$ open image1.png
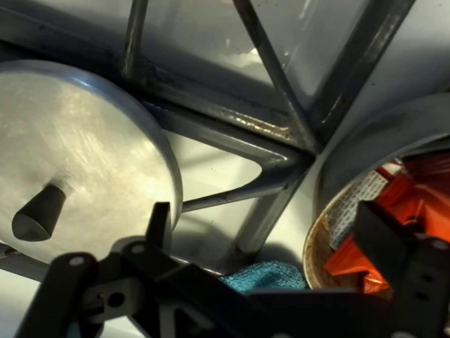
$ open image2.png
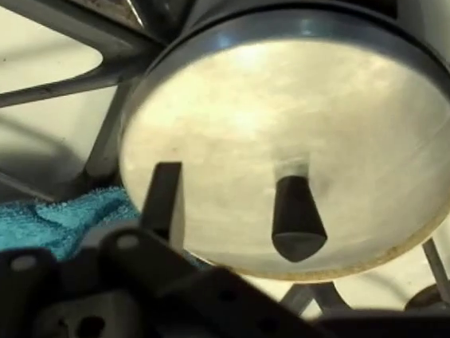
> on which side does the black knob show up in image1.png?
left
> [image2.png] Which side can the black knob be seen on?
right
